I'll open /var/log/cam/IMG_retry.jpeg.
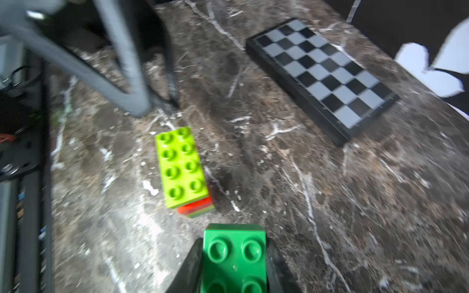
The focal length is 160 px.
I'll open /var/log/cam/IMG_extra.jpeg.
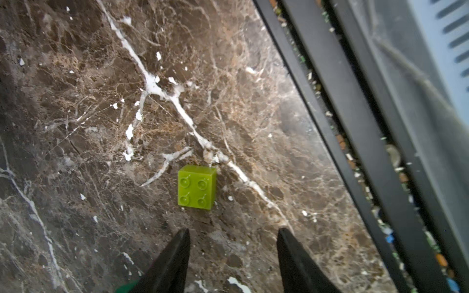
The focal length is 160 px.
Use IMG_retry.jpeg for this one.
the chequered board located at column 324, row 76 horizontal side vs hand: Right
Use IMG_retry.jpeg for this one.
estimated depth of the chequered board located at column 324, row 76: 31.2 cm
